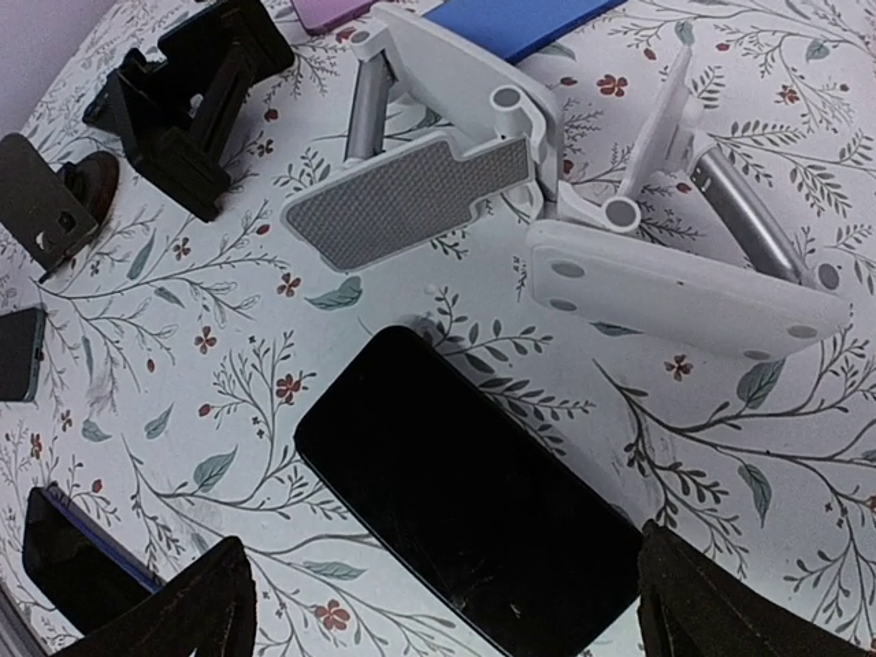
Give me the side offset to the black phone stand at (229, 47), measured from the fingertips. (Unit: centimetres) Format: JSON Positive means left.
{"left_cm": 12.4}
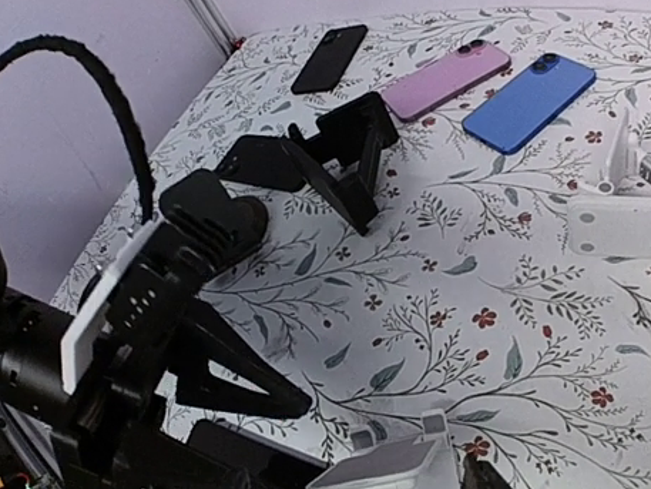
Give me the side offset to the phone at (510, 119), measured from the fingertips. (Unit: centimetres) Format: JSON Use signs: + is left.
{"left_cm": -15.3}
